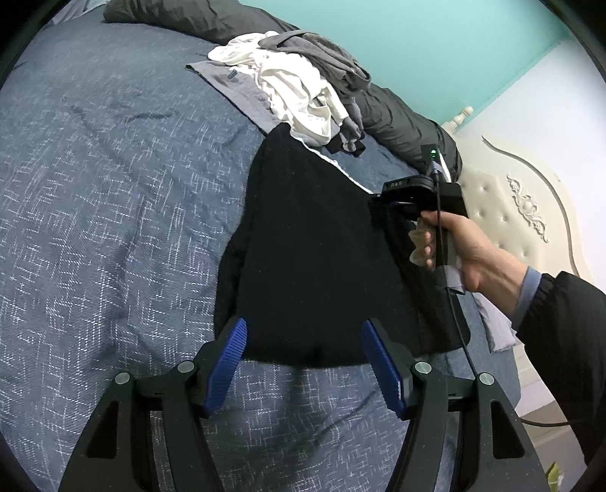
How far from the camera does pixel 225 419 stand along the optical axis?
0.382 ft

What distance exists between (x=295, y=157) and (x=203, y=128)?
0.12 metres

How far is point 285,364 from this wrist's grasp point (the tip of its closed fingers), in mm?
62

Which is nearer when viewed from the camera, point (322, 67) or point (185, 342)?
point (185, 342)

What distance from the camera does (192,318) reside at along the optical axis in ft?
0.46

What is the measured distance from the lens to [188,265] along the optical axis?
0.15 m

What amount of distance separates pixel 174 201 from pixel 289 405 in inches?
7.14

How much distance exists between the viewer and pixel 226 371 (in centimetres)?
8.1

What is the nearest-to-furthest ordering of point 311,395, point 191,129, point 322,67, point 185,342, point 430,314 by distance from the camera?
point 185,342 < point 311,395 < point 191,129 < point 430,314 < point 322,67

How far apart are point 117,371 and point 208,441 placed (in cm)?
6.8

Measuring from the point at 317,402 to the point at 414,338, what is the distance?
0.18m

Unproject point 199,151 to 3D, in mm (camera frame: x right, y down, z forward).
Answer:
(-109, -110, 207)

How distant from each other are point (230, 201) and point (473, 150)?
1.39 metres

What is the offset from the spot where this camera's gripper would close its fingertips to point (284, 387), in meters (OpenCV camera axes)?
(-0.015, 0.064, 0.028)

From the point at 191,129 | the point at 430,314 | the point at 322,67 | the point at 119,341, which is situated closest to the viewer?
the point at 119,341

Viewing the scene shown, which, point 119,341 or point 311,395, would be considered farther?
point 311,395

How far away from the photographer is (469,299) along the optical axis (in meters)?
0.57

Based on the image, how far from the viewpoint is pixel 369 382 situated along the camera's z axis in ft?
0.68

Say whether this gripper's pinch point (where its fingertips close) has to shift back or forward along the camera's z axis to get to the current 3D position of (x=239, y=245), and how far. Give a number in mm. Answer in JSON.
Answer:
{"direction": "forward", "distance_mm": 36}

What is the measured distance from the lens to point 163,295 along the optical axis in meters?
0.13

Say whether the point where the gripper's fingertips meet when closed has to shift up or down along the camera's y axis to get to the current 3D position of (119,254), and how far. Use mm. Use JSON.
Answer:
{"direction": "up", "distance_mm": 37}

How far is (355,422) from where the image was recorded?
0.554ft

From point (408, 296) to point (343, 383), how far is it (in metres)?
0.18

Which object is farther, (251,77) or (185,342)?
(251,77)

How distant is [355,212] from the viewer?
0.31 meters

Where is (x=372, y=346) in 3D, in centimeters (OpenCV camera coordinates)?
(3.1, 4.0, 9.7)

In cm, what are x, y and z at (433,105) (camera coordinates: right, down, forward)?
(75.8, -89.6, 100.0)
